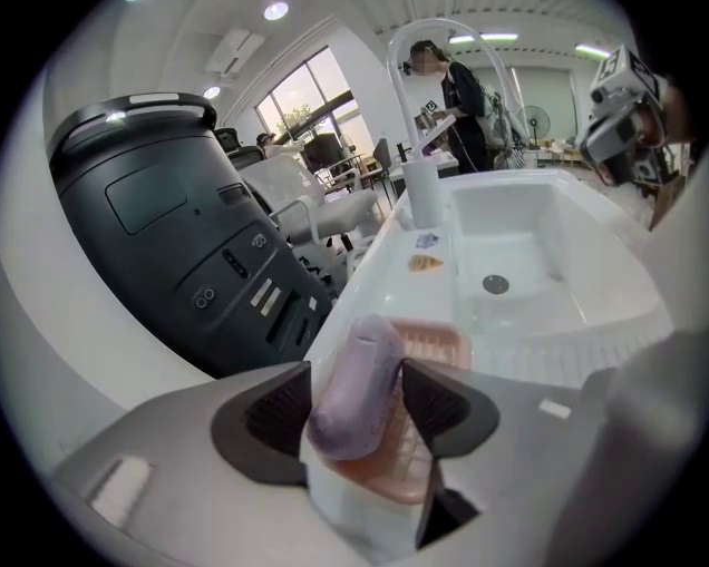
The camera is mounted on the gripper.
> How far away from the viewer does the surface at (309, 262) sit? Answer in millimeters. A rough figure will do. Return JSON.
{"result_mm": 1440}
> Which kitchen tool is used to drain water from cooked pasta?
A colander
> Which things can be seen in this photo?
A gripper, a purple object, a pink tray, a white sink, a faucet, a large black object, chairs, a fan and people.
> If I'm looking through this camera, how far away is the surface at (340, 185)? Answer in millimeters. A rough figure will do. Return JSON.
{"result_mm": 2827}
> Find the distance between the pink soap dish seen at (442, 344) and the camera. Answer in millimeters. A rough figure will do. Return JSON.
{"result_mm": 116}
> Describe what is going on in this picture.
A gripper holds a rounded purple object over a pink tray beside a white sink, with people and furniture in the room behind.
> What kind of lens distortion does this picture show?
Fisheye distortion with dark corners
